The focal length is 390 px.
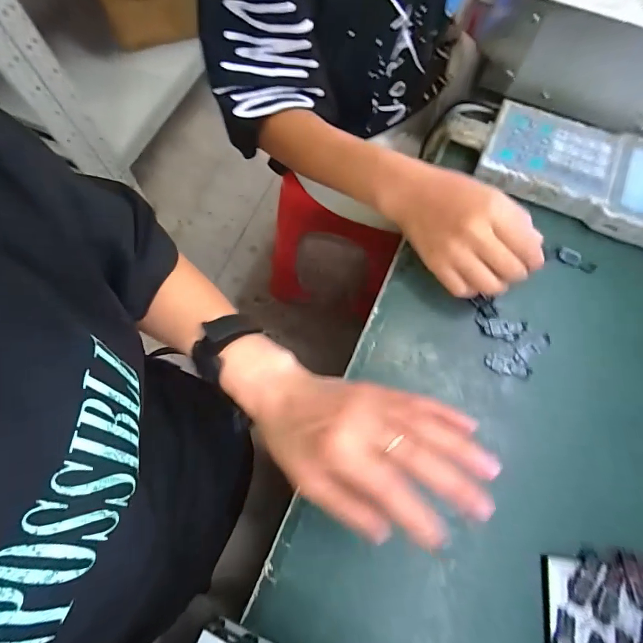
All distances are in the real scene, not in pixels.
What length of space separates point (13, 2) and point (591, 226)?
936 millimetres

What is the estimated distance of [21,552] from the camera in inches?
7.64

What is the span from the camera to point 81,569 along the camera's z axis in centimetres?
22.5

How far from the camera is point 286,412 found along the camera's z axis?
270 mm

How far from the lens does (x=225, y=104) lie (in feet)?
1.431

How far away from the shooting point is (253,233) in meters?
1.207

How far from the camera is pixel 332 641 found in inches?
11.09

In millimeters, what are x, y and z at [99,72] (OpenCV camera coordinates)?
(-613, -686, 1081)

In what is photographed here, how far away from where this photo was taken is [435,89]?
1.909 feet

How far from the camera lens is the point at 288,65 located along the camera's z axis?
0.410 m

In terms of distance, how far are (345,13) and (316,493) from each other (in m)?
0.485

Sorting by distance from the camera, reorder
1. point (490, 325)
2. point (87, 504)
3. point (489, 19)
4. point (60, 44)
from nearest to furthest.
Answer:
point (87, 504) → point (490, 325) → point (489, 19) → point (60, 44)

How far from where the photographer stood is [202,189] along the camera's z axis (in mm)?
1234

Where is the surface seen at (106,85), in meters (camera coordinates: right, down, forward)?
(-0.597, -0.654, 1.087)

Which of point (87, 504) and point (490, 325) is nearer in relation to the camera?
point (87, 504)

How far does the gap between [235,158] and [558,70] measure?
0.981 m

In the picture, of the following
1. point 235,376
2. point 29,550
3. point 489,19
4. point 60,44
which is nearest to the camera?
point 29,550

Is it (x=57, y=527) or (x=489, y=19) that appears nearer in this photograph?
(x=57, y=527)

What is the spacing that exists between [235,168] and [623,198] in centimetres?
106.0

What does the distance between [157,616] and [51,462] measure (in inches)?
10.69

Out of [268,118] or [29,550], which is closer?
[29,550]

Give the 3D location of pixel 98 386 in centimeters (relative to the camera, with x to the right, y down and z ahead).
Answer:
(-13.3, 3.9, 23.4)

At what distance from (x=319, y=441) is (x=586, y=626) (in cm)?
23.8
